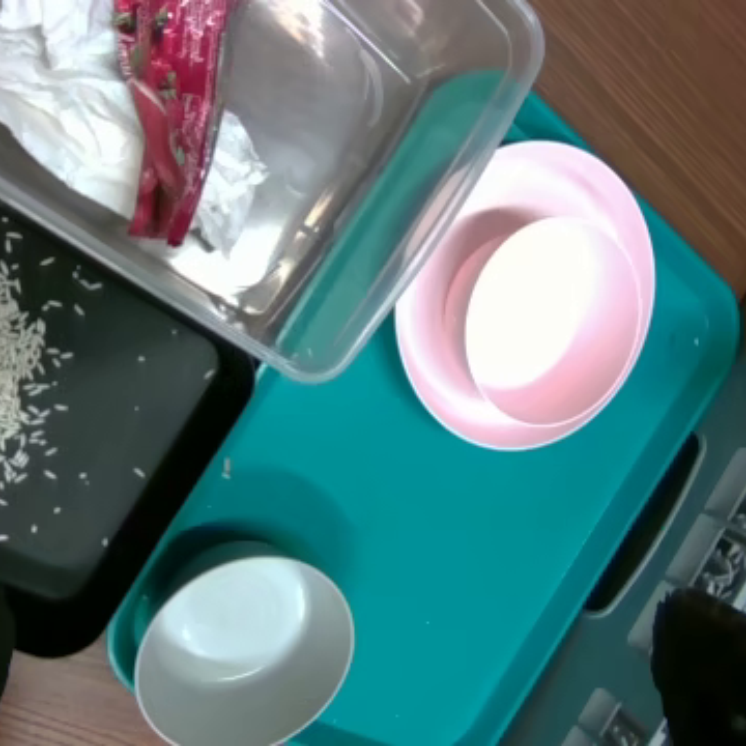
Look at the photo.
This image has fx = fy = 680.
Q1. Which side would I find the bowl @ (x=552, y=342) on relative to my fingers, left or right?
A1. right

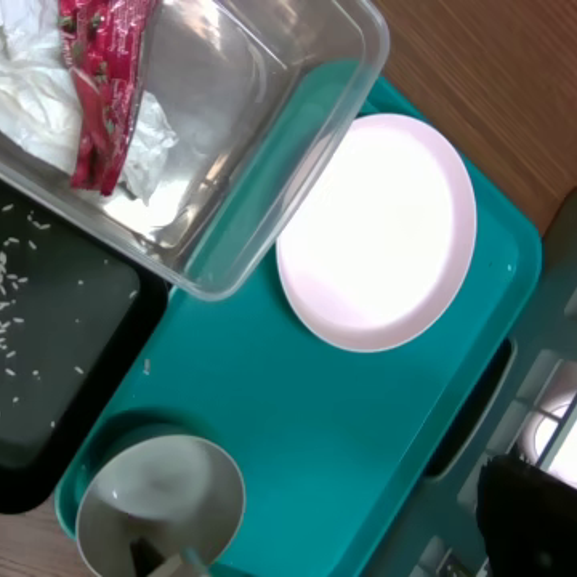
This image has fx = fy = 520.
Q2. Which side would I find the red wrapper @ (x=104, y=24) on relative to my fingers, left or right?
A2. left

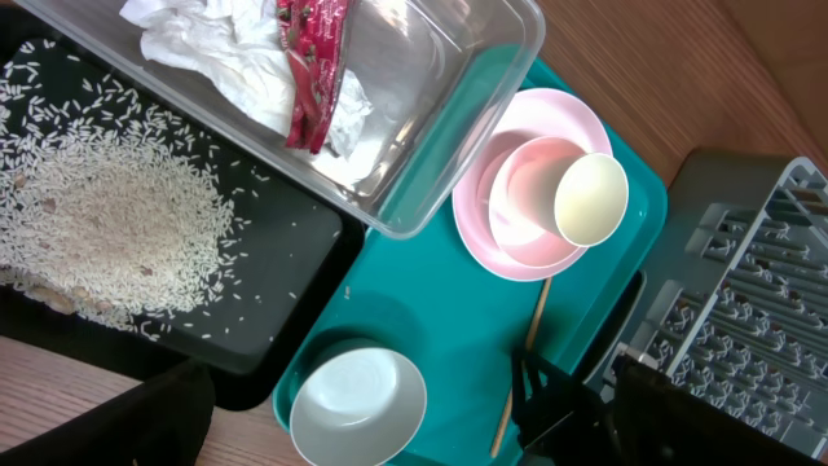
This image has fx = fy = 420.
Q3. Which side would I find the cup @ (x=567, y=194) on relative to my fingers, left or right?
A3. right

